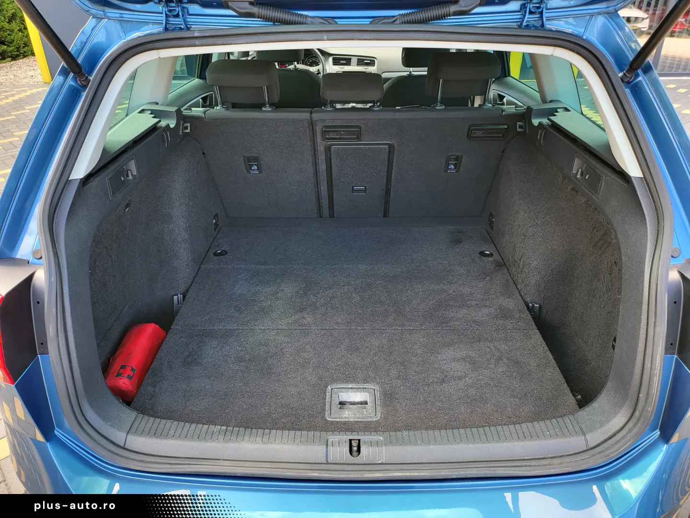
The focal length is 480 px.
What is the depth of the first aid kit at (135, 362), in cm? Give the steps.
Edge pixels: (151, 323), (114, 395)
True span ≈ 20.4 cm
Apparent span = √((151 - 114)² + (395 - 323)²) = 81 px
Depth = focal length × true span / apparent span = 480 × 20.4 / 81 = 120.9 cm
